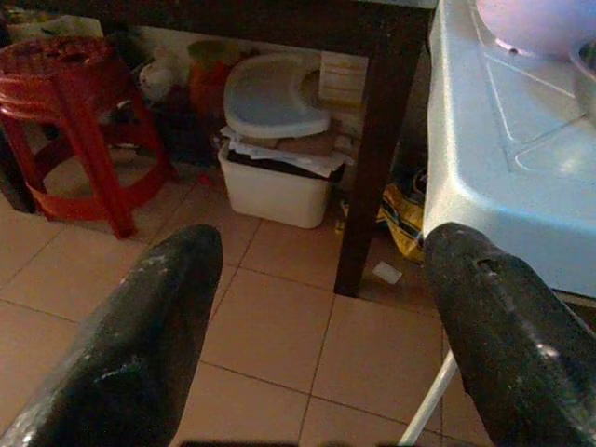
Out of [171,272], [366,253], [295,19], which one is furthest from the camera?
[366,253]

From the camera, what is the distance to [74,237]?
103.3 cm

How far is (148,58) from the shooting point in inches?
46.43

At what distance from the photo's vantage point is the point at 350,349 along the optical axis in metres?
0.84

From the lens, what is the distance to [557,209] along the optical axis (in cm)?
16.5

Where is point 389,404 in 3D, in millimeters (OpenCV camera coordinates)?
(183, 375, 769)

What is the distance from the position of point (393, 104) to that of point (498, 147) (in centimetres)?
39.0

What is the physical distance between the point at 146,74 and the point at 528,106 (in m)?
1.12

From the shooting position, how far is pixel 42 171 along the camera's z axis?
102.6 cm

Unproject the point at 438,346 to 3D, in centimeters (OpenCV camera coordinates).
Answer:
(31.1, 28.2, 84.7)

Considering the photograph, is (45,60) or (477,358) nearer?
(477,358)

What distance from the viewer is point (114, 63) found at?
88.9cm

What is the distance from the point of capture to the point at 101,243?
1.02 m

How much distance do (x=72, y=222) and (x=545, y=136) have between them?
1.17 m

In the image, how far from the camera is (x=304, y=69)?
117.4cm

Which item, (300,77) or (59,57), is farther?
(300,77)

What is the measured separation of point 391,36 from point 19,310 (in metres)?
0.96

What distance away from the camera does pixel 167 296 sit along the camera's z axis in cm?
6.6

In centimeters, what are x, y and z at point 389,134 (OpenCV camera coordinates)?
(14.3, -13.8, 60.3)

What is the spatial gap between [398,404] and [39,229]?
1.03 meters

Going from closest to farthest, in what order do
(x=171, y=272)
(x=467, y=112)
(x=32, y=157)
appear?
(x=171, y=272) → (x=467, y=112) → (x=32, y=157)

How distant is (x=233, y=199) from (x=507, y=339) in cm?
104.9

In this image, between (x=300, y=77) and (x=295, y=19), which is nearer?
(x=295, y=19)
